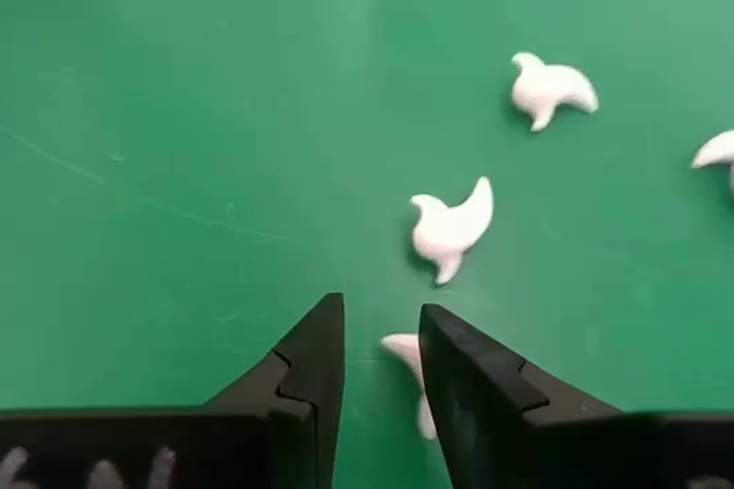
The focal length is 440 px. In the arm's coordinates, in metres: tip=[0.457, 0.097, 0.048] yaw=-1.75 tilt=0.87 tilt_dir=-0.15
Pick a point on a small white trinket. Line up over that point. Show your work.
Small white trinket: pixel (552, 86)
Going straight down, the gripper lands at: (388, 341)
Error right in the image ≈ 0.060 m
Error up in the image ≈ 0.086 m
Image right, in the arm's axes = (cos(yaw), sin(yaw)) = (cos(-1.75), sin(-1.75)) = (-0.178, -0.984)
Image up, in the arm's axes = (-sin(yaw), cos(yaw)) = (0.984, -0.178)
Move = error right * image right + error up * image up = 0.060 * (-0.178, -0.984) + 0.086 * (0.984, -0.178) = (0.074, -0.074) m
Goal = tip + move = (0.457, 0.097) + (0.074, -0.074) = (0.531, 0.023) m
Length of the move = sqrt(0.074^2 + (-0.074)^2) = 0.105 m
Lined up to begin with (within 0.02 m)? 0.105 >= 0.02, so no
